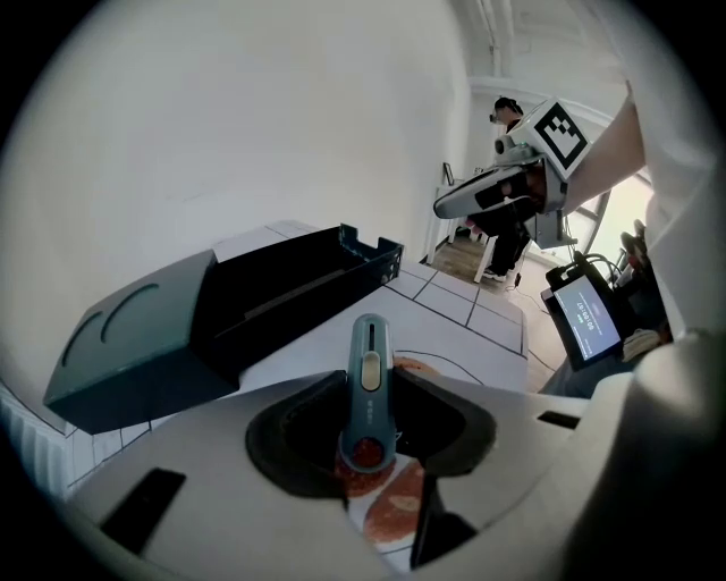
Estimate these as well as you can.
open black box position in the image = 301,283
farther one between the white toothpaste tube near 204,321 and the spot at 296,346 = not in view
the spot at 461,352 observed depth = 5.8 inches
sensor-to-teal utility knife distance = 3.8 inches
sensor-to-spot at 394,319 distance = 7.1 inches
